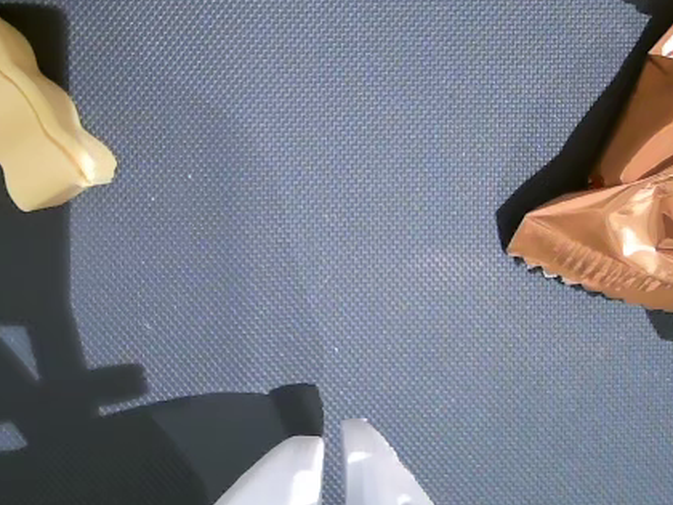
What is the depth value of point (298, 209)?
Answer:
0.130 m
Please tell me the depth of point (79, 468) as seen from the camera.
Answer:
0.123 m
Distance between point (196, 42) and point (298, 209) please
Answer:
0.045 m
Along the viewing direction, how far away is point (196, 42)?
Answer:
0.123 m
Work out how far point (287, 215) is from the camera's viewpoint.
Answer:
0.130 m
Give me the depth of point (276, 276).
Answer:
0.130 m
